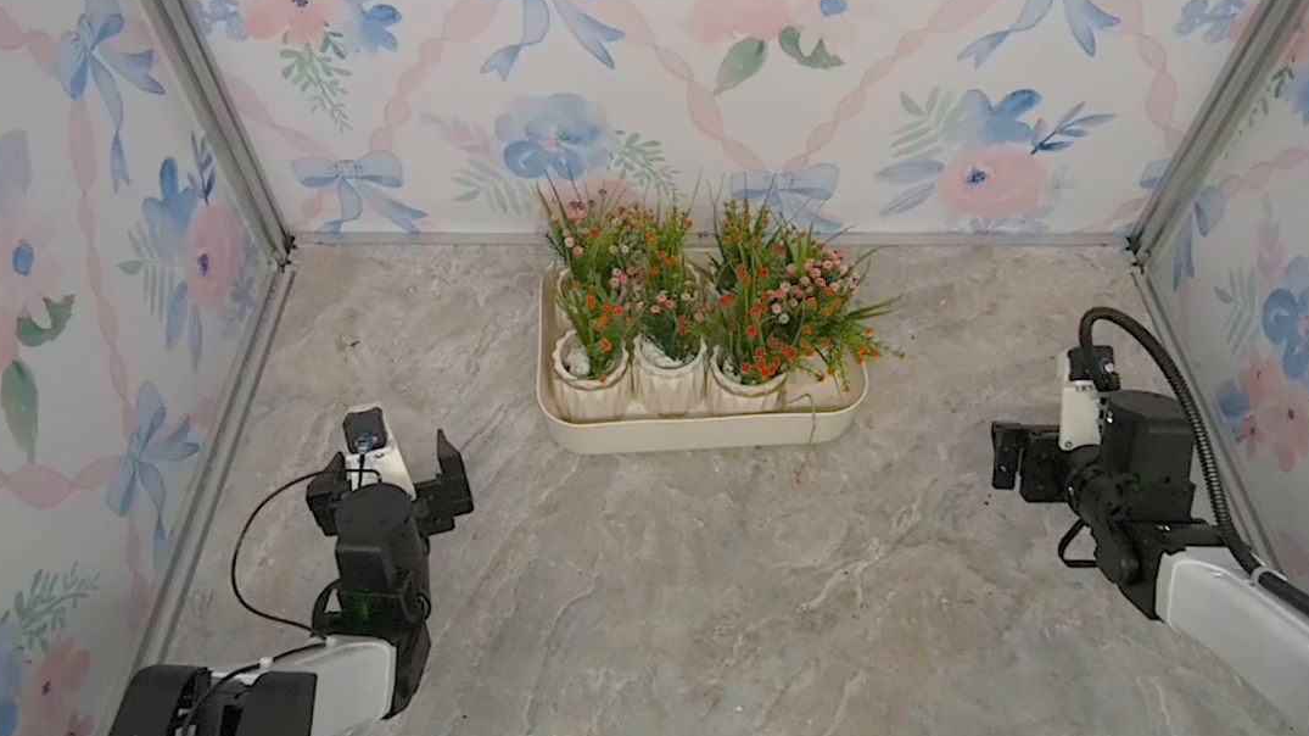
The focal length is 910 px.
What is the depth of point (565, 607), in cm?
91.6
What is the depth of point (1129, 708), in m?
0.856
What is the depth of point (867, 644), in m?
0.893
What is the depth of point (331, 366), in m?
1.107
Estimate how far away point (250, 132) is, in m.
1.133
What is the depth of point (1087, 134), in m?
1.142
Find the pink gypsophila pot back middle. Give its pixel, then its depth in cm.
(672, 350), 103.1 cm
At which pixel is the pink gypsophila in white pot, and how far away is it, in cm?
(589, 237), 100.1 cm
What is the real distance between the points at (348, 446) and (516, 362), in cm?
36.5
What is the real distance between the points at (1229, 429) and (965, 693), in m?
0.518
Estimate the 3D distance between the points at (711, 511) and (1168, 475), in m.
0.449
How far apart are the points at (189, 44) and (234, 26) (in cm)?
5.2
